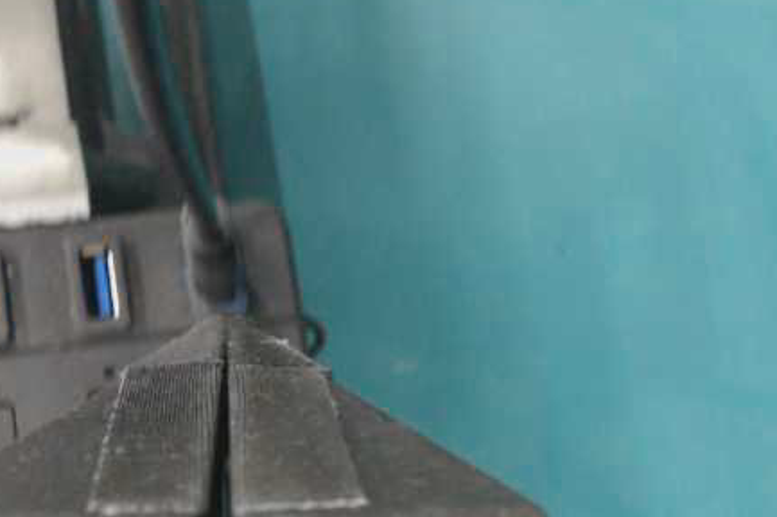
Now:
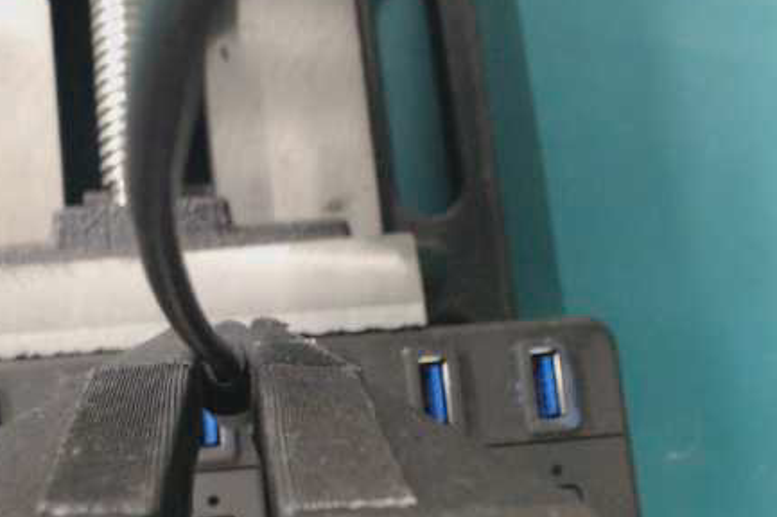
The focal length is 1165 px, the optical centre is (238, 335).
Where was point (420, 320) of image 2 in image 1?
[84, 211]
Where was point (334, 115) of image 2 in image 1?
[22, 22]
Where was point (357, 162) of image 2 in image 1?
[46, 68]
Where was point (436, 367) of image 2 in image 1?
[101, 258]
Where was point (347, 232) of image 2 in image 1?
[13, 124]
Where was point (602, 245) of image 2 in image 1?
[324, 158]
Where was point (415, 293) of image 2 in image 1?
[79, 184]
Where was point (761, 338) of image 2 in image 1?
[486, 245]
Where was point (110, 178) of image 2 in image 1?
out of view
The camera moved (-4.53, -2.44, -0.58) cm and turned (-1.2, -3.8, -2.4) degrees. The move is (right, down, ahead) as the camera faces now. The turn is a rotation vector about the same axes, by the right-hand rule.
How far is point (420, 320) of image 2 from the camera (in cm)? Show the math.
In image 1: (84, 211)
Lens distortion: small
With the camera's turn undone = (84, 211) rotated by (1.2, 3.8, 2.4) degrees = (168, 182)
Disparity in x = 168 - 420 = -252 px
Pixels from centre = 168 - 238 = -70 px
Depth = (focal length * move right - pixels from centre * move ahead) / disparity = (1165 * (-4.53) - (-70) * (-0.58)) / (-252) = (-5277.45 - 40.6) / (-252) = -5318.05 / (-252) = 21.1 cm
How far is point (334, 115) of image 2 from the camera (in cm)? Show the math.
In image 1: (22, 22)
Lens distortion: small
With the camera's turn undone = (22, 22) rotated by (1.2, 3.8, 2.4) degrees = (114, -8)
Disparity in x = 114 - 334 = -220 px
Pixels from centre = 114 - 238 = -124 px
Depth = (focal length * move right - pixels from centre * move ahead) / disparity = (1165 * (-4.53) - (-124) * (-0.58)) / (-220) = (-5277.45 - 71.92) / (-220) = -5349.37 / (-220) = 24.3 cm
